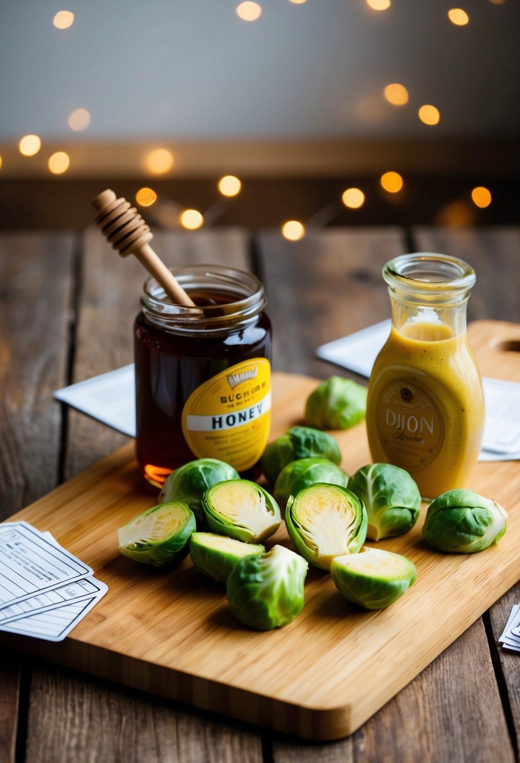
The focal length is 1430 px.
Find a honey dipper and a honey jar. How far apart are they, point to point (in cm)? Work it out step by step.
Honey dipper: pixel (134, 240), depth ≈ 74.0 cm
Honey jar: pixel (202, 371), depth ≈ 74.2 cm
Offset in the image plane ≈ 7.7 cm
Depth offset = 74.2 − 74.0 = 0.2 cm
Straight-line distance = √(offset in the image plane² + depth offset²) = √(7.7² + 0.2²) = 7.7 cm
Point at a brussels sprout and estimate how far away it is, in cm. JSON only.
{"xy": [463, 522], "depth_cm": 70.4}
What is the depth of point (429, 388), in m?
0.736
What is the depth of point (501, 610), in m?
0.698
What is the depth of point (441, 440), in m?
0.745
